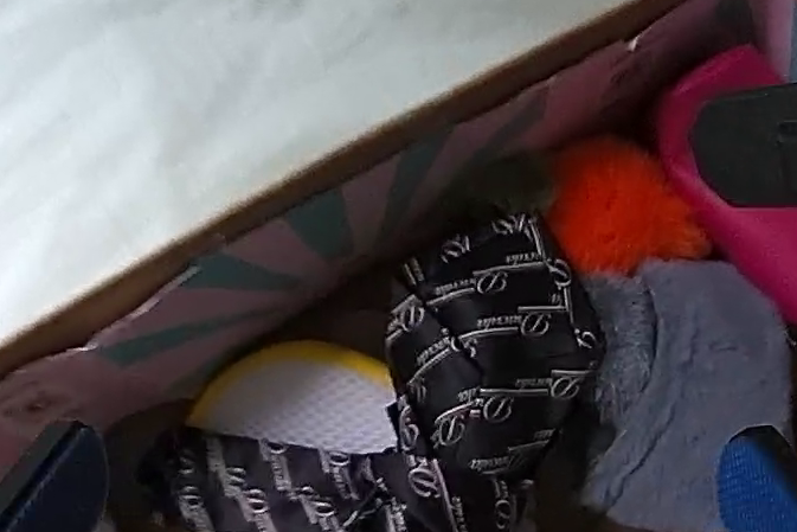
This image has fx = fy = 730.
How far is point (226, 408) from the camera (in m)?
0.23
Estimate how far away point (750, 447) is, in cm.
9.8
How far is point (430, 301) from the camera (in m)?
0.21
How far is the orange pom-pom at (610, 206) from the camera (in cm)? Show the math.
Actual size ≈ 4.5 cm
Edges: (572, 143), (644, 260)
Size in pixels = √((644 − 572)² + (260 − 143)²) = 137 px
Distance = focal length × actual size ÷ size in pixels = 730 × 4.5 ÷ 137 = 24.0 cm
